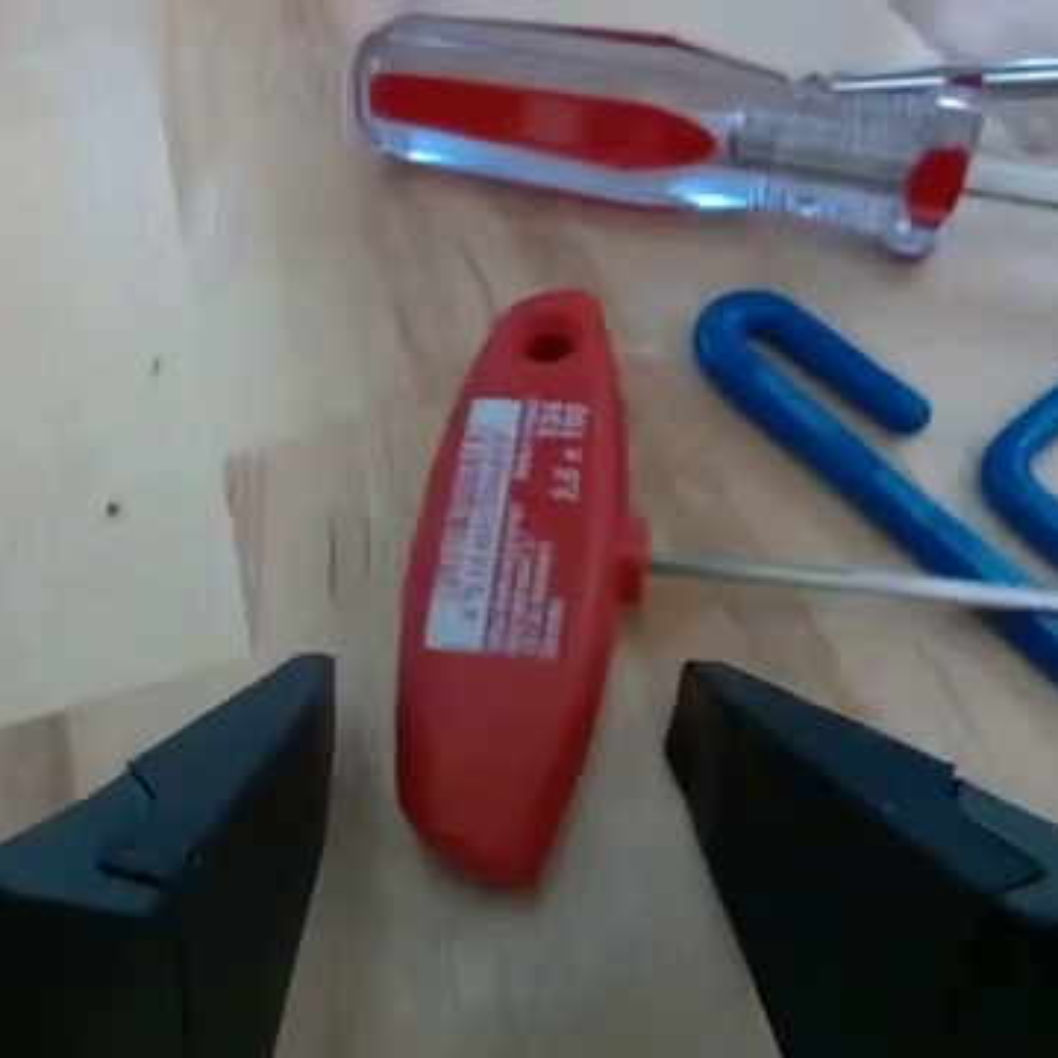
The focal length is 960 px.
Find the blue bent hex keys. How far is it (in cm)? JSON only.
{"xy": [938, 521], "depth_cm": 11.1}
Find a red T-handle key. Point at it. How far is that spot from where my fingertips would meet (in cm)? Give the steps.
Where the fingertips would meet: pixel (512, 709), depth ≈ 11.0 cm
Red T-handle key: pixel (504, 624), depth ≈ 9.8 cm
Ahead = object depth − fingertip depth = 9.8 − 11.0 = -1.2 cm
Right of the fingertips ≈ -0.2 cm
Down from the fingertips ≈ -1.1 cm
Straight-line distance = √(ahead² + right² + down²) = √((-1.2)² + (-0.2)² + (-1.1)²) = 1.6 cm
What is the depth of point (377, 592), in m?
0.120
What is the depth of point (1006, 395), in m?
0.124
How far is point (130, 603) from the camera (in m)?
0.121
